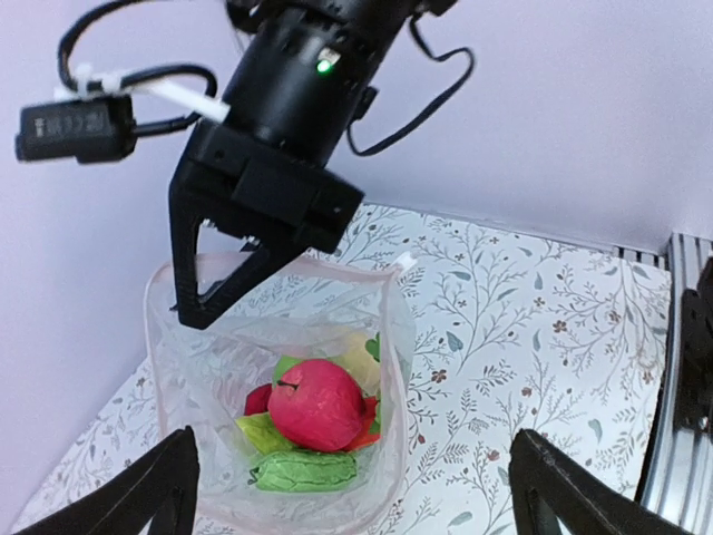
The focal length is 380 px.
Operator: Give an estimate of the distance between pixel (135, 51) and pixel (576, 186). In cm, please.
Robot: Just about 71.6cm.
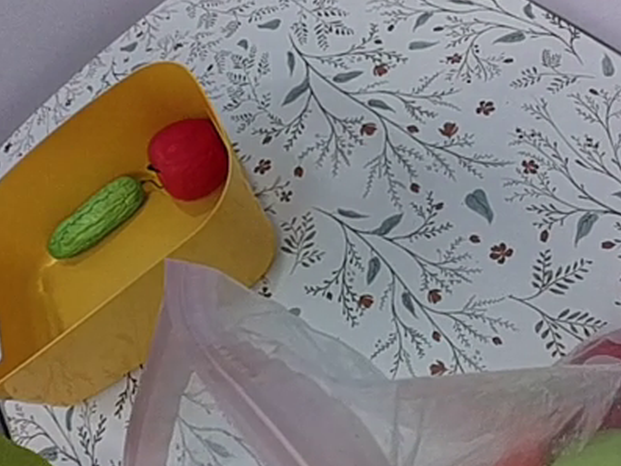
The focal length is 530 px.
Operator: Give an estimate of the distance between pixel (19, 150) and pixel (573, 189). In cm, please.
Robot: Just about 69.9cm.
